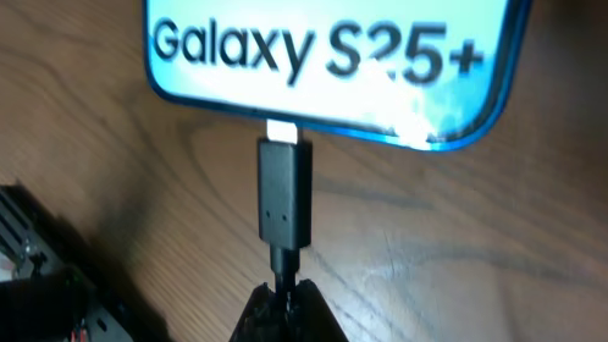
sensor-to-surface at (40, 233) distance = 39 cm.
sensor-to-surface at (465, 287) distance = 23 cm.
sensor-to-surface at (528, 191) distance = 22 cm.
